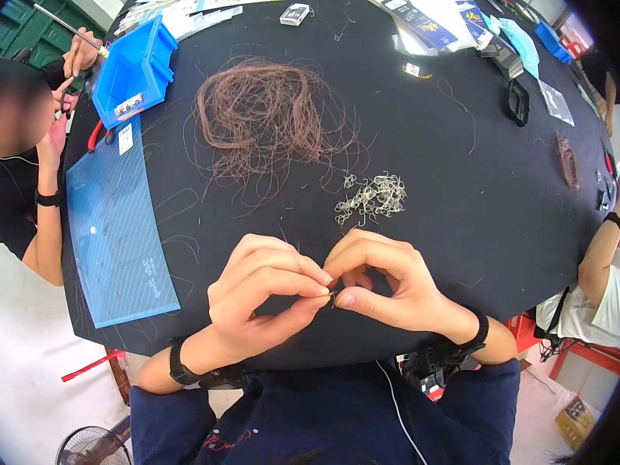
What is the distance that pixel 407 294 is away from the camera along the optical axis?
6.46 inches

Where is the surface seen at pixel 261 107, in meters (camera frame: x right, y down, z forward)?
(-0.058, -0.159, 0.268)

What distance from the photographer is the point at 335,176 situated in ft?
0.88

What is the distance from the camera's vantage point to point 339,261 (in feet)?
0.55

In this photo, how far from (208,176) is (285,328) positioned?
209 millimetres

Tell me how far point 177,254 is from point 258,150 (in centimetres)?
16.8

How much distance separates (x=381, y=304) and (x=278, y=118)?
239 mm

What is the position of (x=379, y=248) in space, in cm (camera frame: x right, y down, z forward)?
(4.9, 1.1, 16.2)

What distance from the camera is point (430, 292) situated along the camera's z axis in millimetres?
166

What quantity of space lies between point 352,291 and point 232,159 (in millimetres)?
210

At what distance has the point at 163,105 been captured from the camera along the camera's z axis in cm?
27.3

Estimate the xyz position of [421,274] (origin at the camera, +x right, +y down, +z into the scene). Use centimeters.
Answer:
(8.3, 3.1, 16.0)

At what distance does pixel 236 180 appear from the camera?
0.27 metres

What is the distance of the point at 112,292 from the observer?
10.47 inches

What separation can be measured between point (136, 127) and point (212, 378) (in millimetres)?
385

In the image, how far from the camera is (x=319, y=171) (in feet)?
0.88

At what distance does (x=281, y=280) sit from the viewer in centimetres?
13.7
